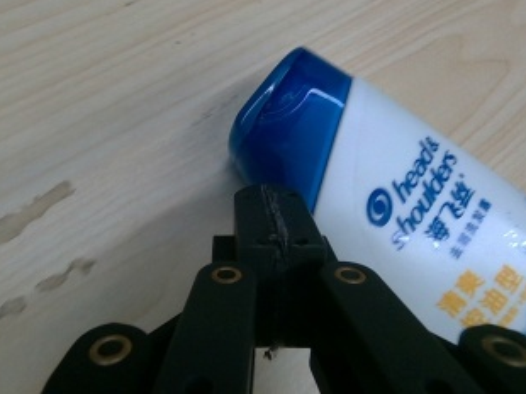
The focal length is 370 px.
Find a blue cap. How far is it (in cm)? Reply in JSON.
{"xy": [289, 135], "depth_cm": 10.9}
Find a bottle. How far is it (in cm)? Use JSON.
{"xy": [418, 233], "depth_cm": 11.3}
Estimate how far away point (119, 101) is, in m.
0.138
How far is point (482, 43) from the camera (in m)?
0.164
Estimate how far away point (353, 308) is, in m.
0.062
